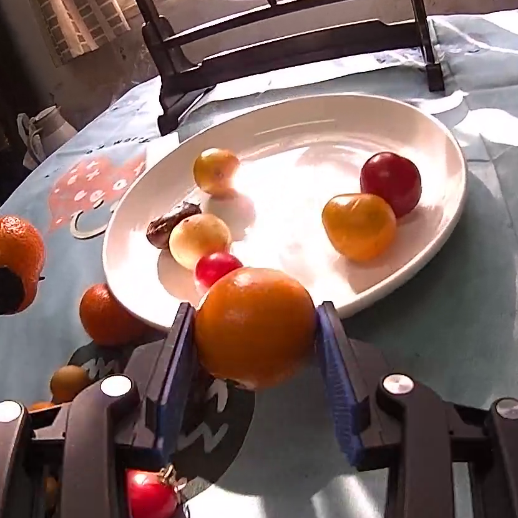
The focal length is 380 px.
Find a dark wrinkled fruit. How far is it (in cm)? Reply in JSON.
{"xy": [158, 232], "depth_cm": 25.4}
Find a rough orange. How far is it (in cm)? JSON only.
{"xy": [255, 322], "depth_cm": 10.3}
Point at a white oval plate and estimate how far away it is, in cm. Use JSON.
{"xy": [303, 150], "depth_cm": 32.9}
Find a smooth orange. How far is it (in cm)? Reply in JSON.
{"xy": [9, 240], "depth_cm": 14.2}
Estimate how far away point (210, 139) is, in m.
0.358
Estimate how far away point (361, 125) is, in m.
0.312
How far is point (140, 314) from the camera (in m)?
0.193
